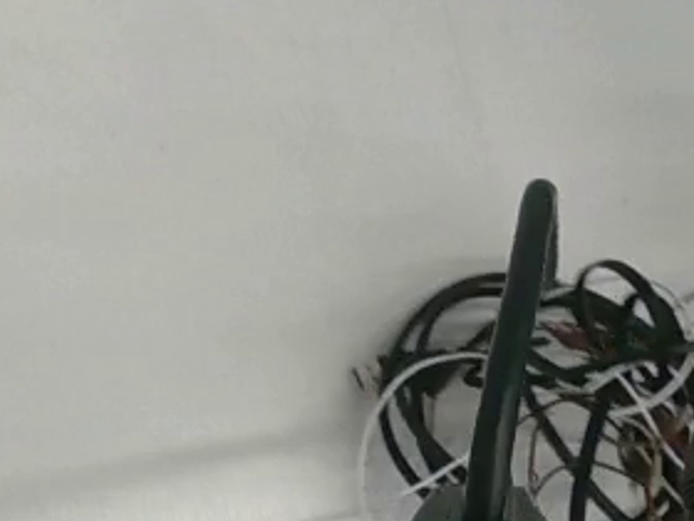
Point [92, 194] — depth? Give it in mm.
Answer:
about 439 mm
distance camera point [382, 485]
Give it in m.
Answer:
about 0.431 m
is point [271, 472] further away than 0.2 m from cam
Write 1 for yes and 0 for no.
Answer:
1
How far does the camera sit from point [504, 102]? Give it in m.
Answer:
about 0.532 m
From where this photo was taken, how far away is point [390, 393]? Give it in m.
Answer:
about 0.438 m
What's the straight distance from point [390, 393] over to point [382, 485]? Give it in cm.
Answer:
about 4.2 cm
